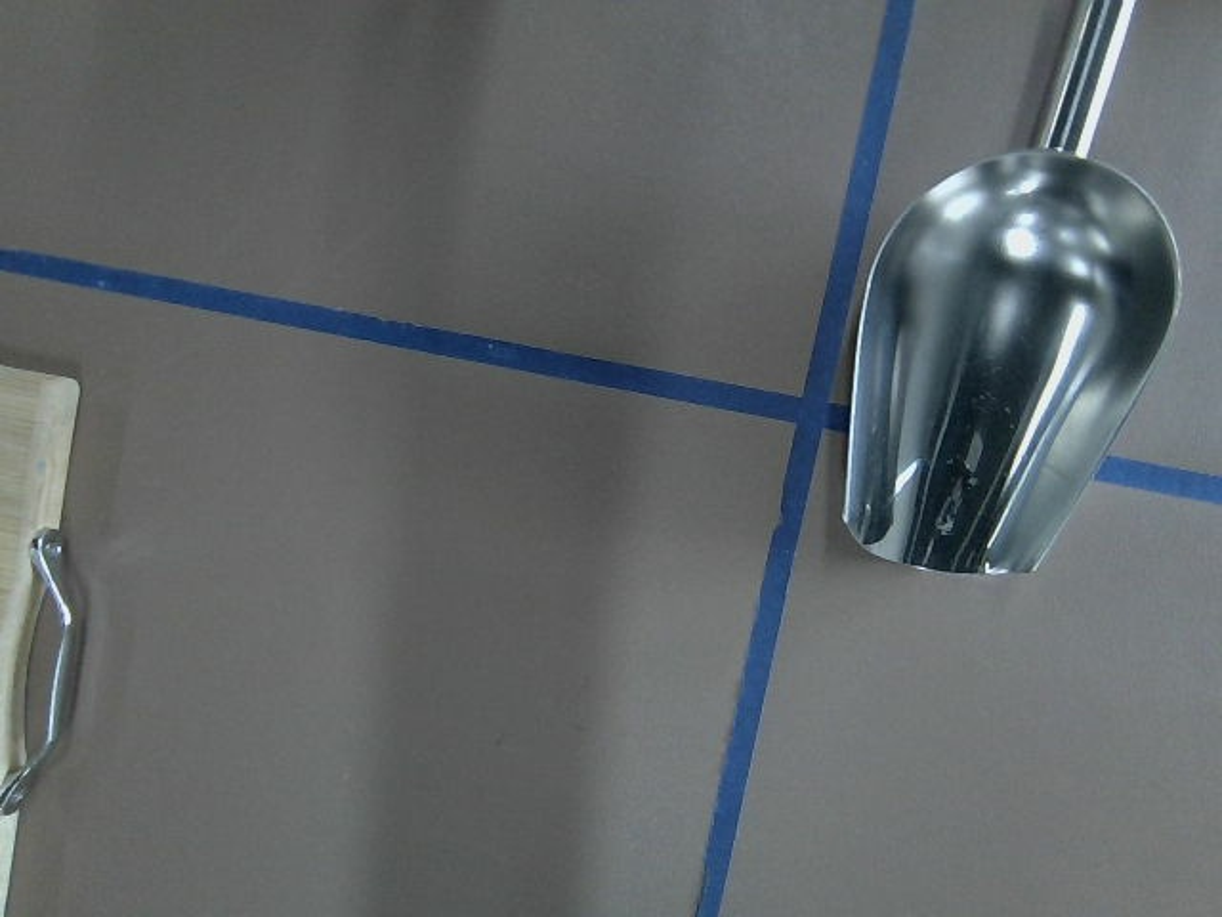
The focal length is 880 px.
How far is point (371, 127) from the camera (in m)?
0.34
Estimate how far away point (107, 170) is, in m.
0.35
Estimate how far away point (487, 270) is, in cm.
34.3
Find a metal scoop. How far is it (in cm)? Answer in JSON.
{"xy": [1024, 287], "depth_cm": 29.4}
